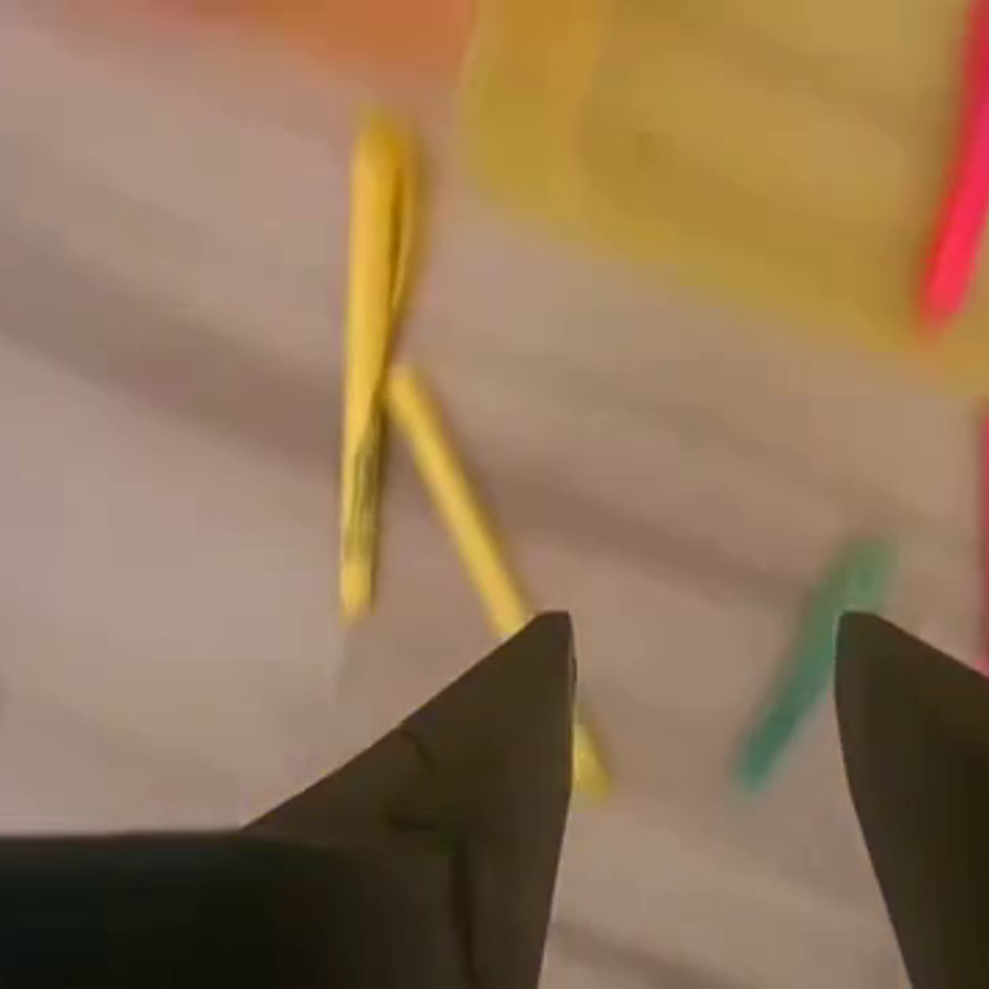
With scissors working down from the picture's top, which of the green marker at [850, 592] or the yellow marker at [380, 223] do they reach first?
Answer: the yellow marker
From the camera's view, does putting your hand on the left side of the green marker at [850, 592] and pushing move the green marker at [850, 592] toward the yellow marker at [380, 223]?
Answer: no
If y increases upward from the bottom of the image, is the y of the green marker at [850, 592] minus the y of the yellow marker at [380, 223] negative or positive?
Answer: negative
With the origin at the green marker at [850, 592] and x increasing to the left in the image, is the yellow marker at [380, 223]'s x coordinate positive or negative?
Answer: positive
